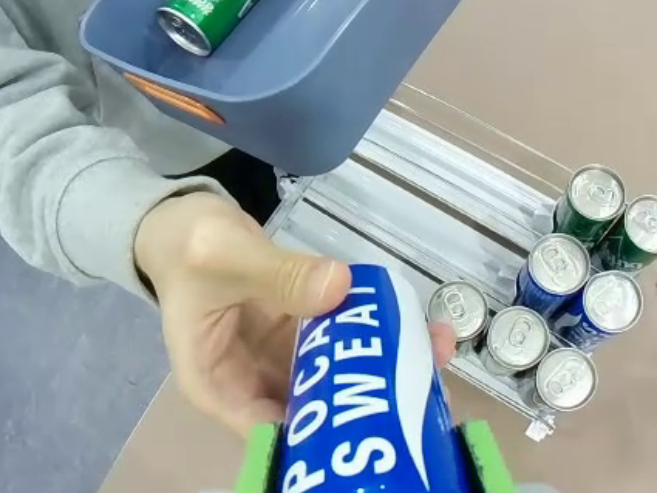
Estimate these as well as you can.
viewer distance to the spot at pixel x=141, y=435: 59.8 cm
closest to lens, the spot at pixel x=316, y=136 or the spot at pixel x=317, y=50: the spot at pixel x=316, y=136
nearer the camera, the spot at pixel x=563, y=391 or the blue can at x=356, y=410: the blue can at x=356, y=410
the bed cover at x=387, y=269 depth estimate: no bed cover in this image
